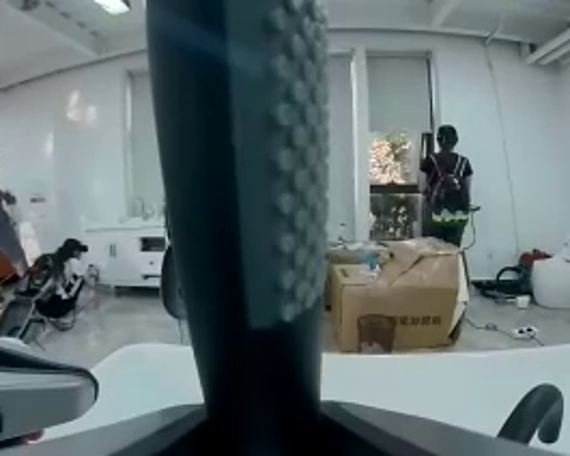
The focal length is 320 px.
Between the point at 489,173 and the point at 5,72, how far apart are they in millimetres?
8085

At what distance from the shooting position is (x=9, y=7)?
248.4cm

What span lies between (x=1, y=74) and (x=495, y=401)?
295.33 inches

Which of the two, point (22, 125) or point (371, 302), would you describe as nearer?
point (371, 302)

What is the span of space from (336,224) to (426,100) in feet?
7.443

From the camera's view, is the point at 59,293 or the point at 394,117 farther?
the point at 394,117

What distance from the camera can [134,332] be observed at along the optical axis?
3.095 m

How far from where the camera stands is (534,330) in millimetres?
2793

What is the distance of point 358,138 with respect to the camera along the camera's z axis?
14.709ft

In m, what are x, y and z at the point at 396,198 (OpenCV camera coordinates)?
(1.613, -0.420, 4.600)

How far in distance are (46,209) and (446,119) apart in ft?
20.508

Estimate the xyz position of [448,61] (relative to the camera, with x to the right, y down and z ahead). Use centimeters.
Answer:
(236.6, -238.7, 419.0)

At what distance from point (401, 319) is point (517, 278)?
2.940m

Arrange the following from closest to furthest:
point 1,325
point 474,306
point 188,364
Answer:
point 188,364, point 1,325, point 474,306

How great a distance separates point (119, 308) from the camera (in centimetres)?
360.6

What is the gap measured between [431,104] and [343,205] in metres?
1.972

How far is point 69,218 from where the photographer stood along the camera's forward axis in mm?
4559

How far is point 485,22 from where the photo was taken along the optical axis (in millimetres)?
3797

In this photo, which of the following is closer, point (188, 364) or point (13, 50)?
point (188, 364)

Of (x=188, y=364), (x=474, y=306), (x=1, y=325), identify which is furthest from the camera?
(x=474, y=306)

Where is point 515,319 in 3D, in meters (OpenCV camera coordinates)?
(2.558, 0.990, 3.164)

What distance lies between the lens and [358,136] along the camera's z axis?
4.480 meters

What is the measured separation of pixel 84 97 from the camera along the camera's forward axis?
4406 millimetres
